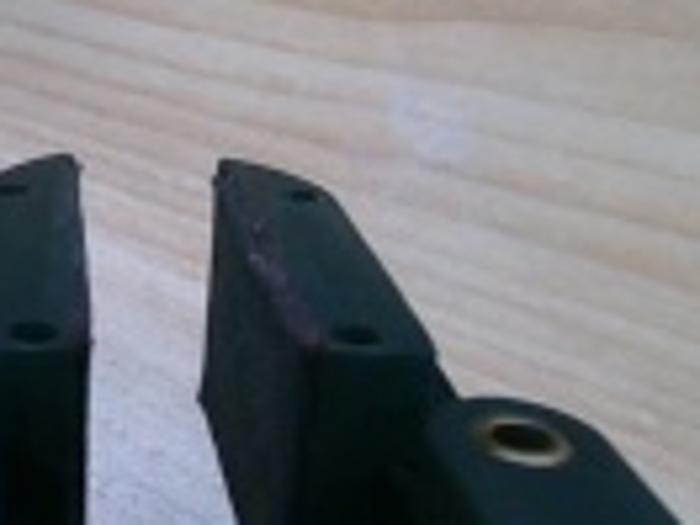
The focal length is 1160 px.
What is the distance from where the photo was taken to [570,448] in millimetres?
75

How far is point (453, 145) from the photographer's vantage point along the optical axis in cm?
17.9

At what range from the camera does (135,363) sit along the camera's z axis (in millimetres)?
143

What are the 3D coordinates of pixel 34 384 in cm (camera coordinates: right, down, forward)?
(-2.0, 0.8, 7.3)

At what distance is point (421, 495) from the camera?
0.240 ft

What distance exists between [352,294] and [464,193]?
9.4 centimetres

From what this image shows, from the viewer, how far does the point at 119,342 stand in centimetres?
14.5

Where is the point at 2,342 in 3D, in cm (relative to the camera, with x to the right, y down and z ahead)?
(-2.2, 0.5, 7.3)

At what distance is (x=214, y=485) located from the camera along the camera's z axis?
13.5 cm

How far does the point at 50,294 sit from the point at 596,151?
0.122 metres

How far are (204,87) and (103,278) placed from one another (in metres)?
0.040

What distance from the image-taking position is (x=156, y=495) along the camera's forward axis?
133 millimetres

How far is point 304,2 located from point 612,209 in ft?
0.191

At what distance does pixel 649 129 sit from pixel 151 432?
0.094 m

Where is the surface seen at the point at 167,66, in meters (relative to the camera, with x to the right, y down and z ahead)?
(-0.028, -0.030, 0.178)

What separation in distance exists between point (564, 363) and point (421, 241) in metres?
0.024

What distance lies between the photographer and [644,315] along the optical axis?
0.546ft

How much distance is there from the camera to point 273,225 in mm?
90
